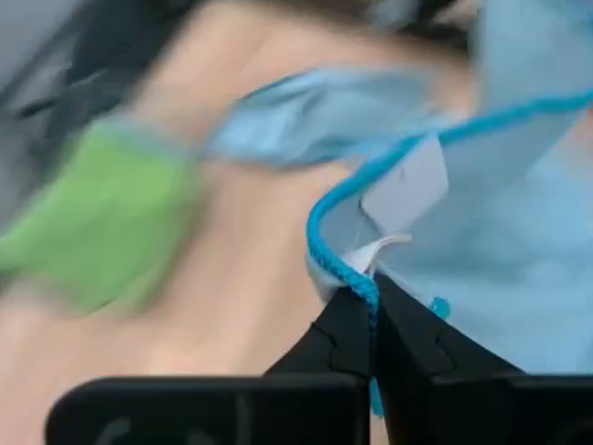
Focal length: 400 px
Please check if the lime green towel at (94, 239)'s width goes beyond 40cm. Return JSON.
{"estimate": false}
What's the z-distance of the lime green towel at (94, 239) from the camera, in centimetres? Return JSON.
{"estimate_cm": 43.7}
